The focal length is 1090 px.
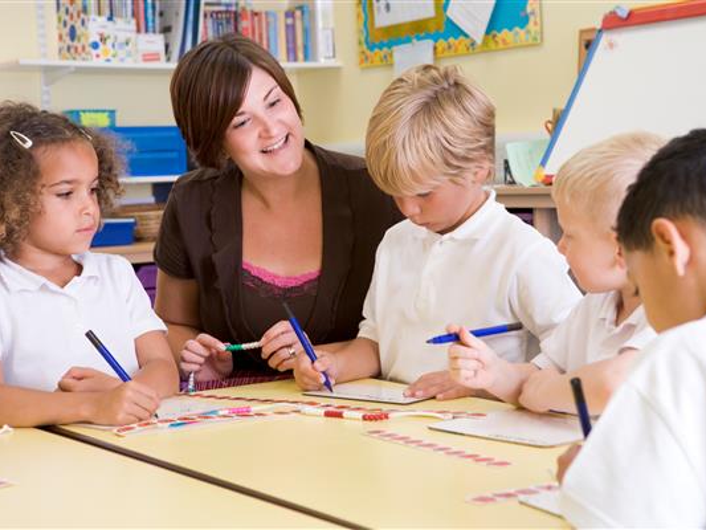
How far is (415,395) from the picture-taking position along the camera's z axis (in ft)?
5.18

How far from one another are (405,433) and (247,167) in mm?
871

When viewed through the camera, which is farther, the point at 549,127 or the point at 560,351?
the point at 549,127

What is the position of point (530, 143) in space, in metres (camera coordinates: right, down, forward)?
(0.52, -0.36, 3.20)

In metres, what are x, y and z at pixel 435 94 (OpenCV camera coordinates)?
(0.14, -0.28, 1.81)

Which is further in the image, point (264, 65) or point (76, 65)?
point (76, 65)

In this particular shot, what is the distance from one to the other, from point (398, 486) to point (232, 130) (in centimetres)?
106

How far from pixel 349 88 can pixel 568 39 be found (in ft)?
3.93

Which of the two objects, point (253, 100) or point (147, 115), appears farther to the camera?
point (147, 115)

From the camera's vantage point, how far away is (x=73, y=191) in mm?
1840

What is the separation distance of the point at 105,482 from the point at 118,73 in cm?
313

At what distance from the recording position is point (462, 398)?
5.18 feet

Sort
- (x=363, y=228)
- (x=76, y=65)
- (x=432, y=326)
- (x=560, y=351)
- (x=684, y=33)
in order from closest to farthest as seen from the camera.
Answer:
1. (x=560, y=351)
2. (x=432, y=326)
3. (x=363, y=228)
4. (x=684, y=33)
5. (x=76, y=65)

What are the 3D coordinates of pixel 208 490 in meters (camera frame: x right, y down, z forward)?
(-0.15, 0.24, 1.14)

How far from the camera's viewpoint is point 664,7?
284 centimetres

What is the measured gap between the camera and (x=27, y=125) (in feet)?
6.21

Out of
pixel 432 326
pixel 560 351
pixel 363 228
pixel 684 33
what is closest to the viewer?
pixel 560 351

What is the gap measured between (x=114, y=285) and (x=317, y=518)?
959 millimetres

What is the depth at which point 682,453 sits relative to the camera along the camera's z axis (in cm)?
80

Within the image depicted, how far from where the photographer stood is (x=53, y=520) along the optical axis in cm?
108

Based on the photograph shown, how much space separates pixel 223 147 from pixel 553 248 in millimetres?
692

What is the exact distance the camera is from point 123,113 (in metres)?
4.17

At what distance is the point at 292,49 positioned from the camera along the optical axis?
441 centimetres
